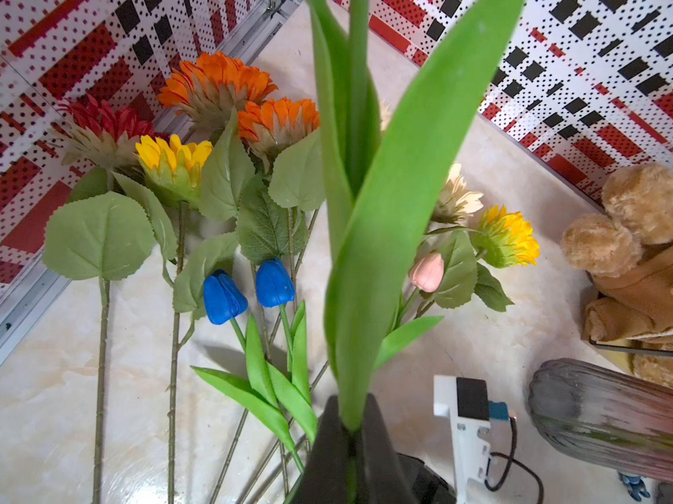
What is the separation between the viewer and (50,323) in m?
0.252

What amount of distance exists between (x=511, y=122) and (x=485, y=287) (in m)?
0.284

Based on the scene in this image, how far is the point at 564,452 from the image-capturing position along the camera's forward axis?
0.317m

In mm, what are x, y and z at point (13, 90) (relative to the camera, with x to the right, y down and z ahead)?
(-225, -106, 208)

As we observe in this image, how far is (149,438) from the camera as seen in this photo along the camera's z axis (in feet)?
0.831

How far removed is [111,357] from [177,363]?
0.053 meters

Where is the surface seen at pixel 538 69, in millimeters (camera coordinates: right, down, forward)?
(276, -233, 371)

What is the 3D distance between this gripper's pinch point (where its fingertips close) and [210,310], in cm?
19.1

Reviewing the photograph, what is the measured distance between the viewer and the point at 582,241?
0.307m

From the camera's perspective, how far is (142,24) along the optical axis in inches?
10.64

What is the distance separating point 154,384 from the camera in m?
0.261

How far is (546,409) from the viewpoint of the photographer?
321mm

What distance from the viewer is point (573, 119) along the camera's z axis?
15.83 inches

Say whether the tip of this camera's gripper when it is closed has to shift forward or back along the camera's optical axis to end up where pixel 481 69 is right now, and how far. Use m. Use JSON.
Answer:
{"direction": "back", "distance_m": 0.040}

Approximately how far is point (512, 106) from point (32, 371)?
63.3cm

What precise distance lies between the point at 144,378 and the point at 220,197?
165 millimetres

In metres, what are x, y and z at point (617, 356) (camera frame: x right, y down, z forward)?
(0.401, 0.140, 0.386)

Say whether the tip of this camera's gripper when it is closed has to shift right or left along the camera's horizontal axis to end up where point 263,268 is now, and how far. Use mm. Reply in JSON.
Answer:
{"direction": "left", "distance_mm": 70}

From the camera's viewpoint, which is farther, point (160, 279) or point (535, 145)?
point (535, 145)

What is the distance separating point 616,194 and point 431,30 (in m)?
0.311

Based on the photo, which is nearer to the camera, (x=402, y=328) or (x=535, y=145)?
(x=402, y=328)

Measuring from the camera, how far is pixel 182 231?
0.264 metres

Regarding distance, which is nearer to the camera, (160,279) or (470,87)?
(470,87)

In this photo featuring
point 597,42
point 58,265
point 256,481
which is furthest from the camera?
point 597,42

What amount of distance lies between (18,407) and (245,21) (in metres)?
0.468

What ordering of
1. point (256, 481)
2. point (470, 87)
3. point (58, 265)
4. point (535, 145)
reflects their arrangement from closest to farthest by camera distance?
point (470, 87) → point (58, 265) → point (256, 481) → point (535, 145)

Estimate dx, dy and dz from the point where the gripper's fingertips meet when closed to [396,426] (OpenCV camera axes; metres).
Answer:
(0.061, 0.127, 0.210)
